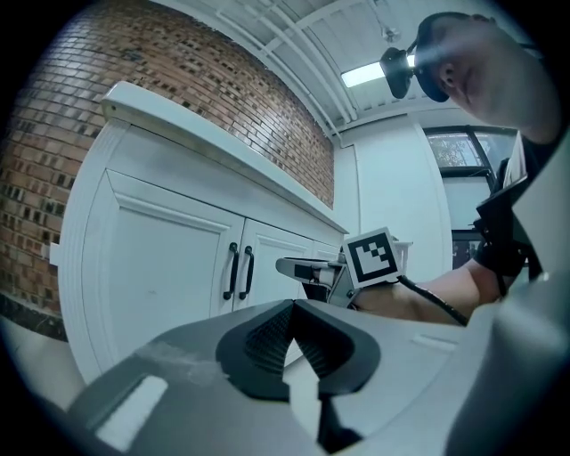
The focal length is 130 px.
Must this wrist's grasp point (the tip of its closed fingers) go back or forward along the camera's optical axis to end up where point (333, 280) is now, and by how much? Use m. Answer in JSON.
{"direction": "forward", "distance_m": 0.077}

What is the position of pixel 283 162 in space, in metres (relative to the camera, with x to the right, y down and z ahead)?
(-0.033, -0.569, 1.075)

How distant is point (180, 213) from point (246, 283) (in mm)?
202

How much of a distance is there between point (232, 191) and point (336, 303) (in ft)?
0.957

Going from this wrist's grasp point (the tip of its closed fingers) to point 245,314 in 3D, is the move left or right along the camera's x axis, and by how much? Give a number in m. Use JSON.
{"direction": "left", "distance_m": 0.036}

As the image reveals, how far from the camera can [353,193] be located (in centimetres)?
160.2

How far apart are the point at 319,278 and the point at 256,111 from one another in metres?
1.259

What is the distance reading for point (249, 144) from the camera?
2.736ft

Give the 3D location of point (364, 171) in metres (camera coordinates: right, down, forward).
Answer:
(1.015, -0.762, 1.550)

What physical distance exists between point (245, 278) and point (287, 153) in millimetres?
1145

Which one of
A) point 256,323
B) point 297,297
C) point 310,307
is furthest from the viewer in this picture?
point 297,297

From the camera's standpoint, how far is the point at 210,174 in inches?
9.62

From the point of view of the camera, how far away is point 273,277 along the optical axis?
0.358m

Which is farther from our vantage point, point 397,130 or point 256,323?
point 397,130

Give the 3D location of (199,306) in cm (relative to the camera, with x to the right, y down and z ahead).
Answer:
(-17.3, 15.2, 21.4)

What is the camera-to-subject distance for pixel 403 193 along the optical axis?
1.196 metres

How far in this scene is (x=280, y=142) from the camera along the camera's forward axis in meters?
1.059

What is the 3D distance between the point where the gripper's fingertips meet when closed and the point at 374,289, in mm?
124

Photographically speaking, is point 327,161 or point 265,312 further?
point 327,161

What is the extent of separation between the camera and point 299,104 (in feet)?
4.325

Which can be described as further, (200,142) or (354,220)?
(354,220)

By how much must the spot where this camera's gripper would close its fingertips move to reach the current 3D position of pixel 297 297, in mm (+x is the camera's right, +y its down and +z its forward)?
(27, 182, 319)

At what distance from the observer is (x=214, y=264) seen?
0.247 meters

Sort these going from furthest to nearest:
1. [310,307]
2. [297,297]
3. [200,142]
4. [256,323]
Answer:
[297,297] > [200,142] > [310,307] > [256,323]

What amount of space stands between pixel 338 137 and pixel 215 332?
2.512 m

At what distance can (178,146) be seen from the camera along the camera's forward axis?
0.191 metres

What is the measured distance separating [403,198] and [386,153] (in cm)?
67.1
